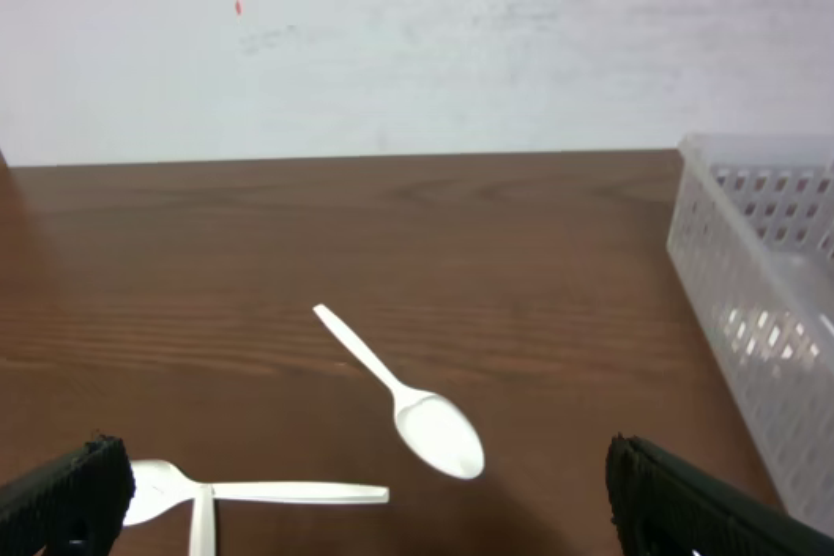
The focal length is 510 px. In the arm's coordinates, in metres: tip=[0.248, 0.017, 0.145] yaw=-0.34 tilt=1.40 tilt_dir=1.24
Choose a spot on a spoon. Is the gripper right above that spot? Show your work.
Spoon: at (439, 433)
Spot straight below the gripper: below the image
Gap right in the image ≈ 0.033 m
Gap up in the image ≈ 0.123 m
Image right, in the arm's axes = (cos(yaw), sin(yaw)) = (cos(-0.34), sin(-0.34)) = (0.943, -0.333)
Image up, in the arm's axes = (-sin(yaw), cos(yaw)) = (0.333, 0.943)
Move = gap right × image right + gap up × image up = 0.033 × (0.943, -0.333) + 0.123 × (0.333, 0.943) = (0.072, 0.105) m
Goal = tip + move = (0.248, 0.017) + (0.072, 0.105) = (0.320, 0.122) m
Length of the move = √(0.072² + 0.105²) = 0.127 m
Lined up (within 0.02 m)? 0.127 ≥ 0.02, so no
